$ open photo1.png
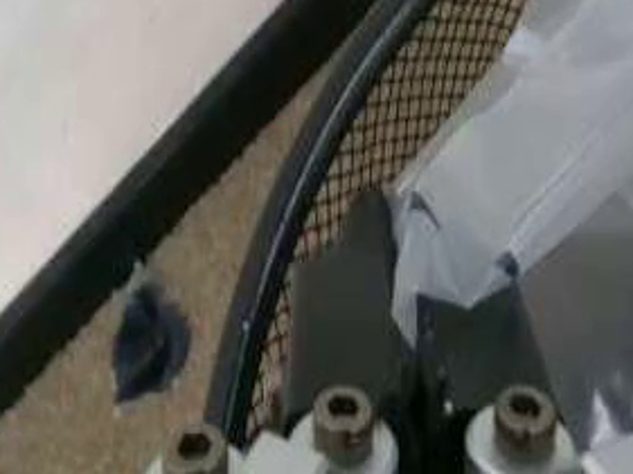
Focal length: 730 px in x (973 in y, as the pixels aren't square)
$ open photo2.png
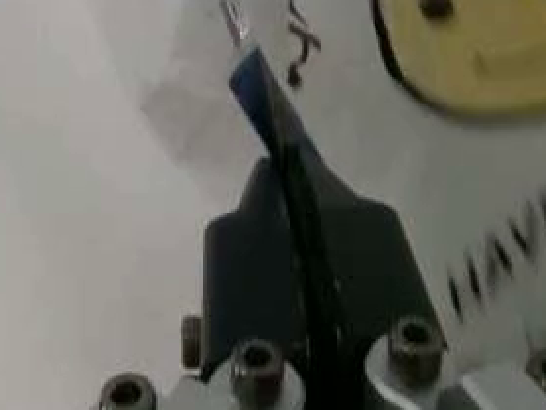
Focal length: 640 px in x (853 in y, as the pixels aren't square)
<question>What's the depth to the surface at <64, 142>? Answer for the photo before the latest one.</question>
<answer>I'd say 37.2 centimetres.</answer>
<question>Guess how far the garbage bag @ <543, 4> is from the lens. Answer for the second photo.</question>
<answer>I'd say 24.7 centimetres.</answer>
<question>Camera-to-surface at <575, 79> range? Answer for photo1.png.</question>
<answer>About 12.7 centimetres.</answer>
